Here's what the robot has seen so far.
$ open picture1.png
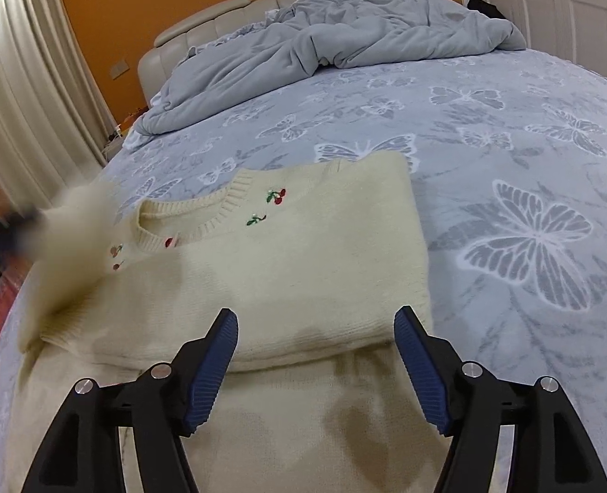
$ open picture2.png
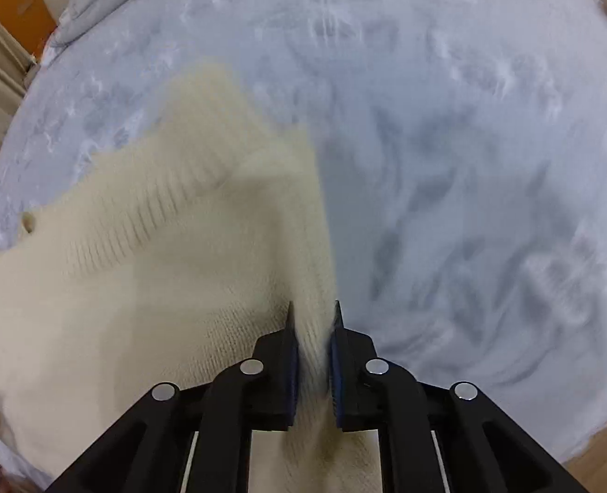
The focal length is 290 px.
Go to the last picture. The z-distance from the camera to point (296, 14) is 21.8 centimeters.
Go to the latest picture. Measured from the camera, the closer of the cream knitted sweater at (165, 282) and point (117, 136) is the cream knitted sweater at (165, 282).
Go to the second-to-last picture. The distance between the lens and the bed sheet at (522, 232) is 17.3 centimeters.
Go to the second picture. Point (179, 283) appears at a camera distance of 15.7 centimeters.
